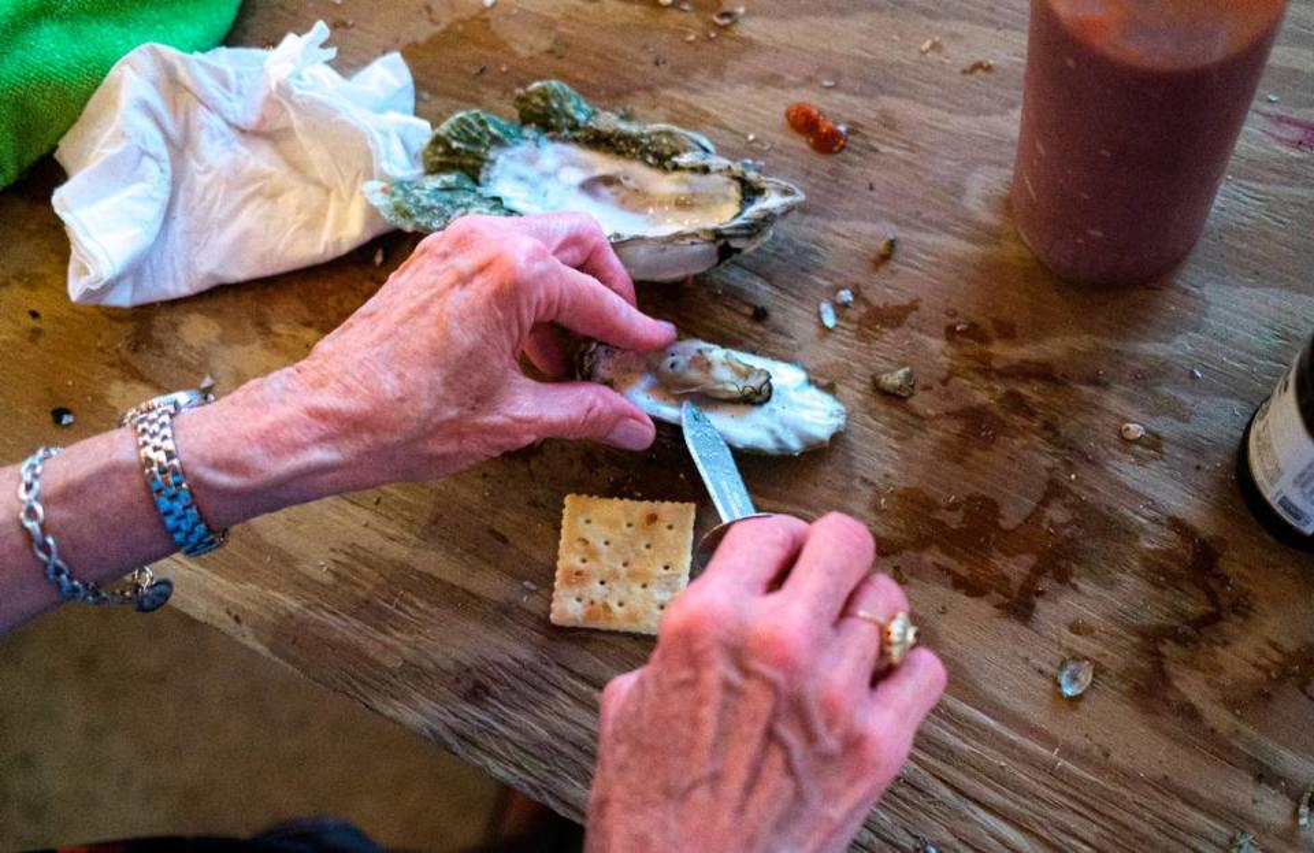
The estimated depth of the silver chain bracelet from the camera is 530 mm.
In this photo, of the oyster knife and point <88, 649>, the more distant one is point <88, 649>.
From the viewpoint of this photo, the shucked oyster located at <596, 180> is 642 mm away.
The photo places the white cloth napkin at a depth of 651 mm.
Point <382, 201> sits 619 mm from the camera.
